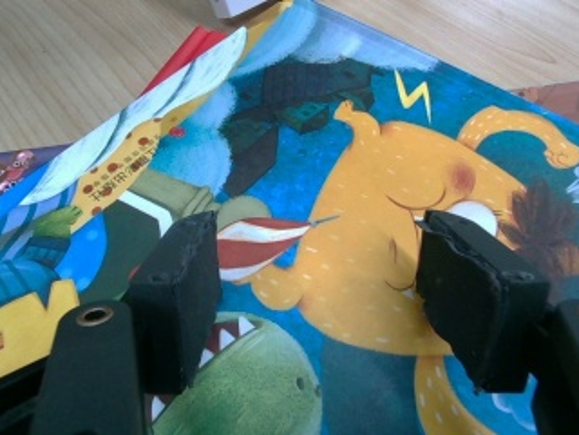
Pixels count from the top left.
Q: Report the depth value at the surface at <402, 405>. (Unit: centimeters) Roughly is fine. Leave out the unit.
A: 9
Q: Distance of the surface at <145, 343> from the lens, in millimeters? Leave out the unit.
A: 68
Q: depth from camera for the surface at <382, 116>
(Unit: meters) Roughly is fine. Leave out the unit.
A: 0.14
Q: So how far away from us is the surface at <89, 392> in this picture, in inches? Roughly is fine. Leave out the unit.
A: 2
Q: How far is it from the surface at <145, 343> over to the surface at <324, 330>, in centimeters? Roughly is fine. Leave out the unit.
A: 5
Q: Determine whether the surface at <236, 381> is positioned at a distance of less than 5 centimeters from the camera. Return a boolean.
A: false
